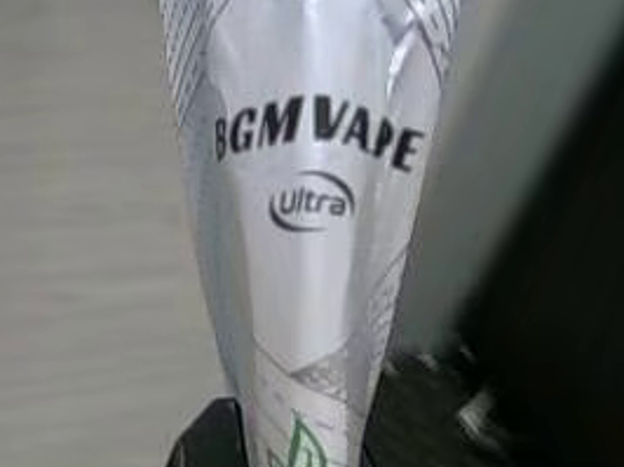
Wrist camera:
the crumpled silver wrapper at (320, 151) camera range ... 6.7 centimetres.
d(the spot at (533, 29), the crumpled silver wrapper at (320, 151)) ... 77.7 centimetres.
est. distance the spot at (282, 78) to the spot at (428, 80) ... 1.2 centimetres.
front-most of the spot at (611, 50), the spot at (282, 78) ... The spot at (282, 78).
